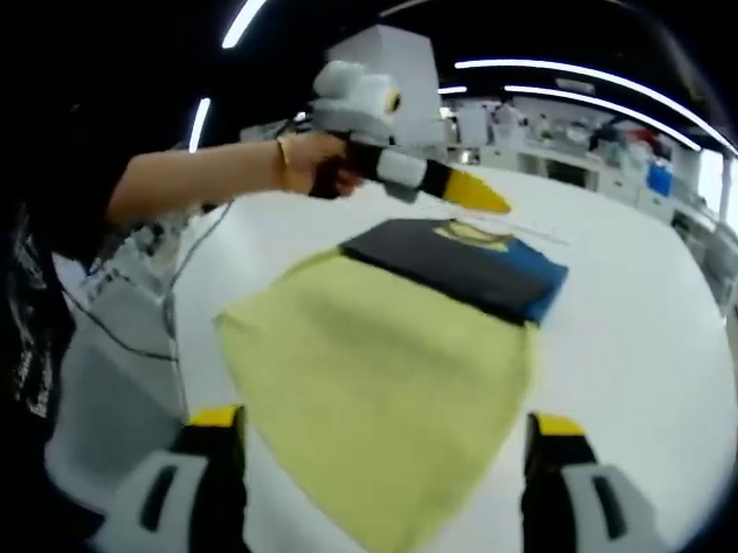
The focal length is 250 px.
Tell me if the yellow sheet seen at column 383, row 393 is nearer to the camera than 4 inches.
No.
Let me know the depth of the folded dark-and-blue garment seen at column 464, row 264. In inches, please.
12.2
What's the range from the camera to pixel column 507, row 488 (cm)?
9.5
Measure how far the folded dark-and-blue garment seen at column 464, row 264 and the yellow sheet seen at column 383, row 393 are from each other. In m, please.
0.205
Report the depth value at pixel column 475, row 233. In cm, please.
38.8
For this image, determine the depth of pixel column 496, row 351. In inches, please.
7.6
